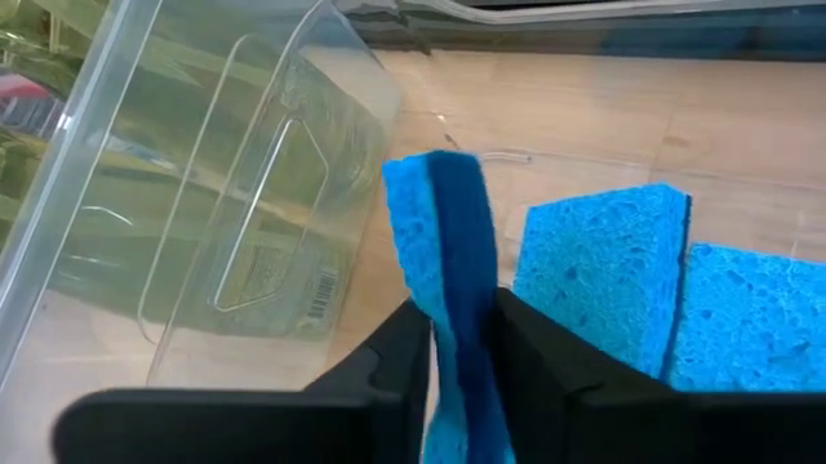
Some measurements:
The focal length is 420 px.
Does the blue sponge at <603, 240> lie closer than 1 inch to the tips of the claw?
No.

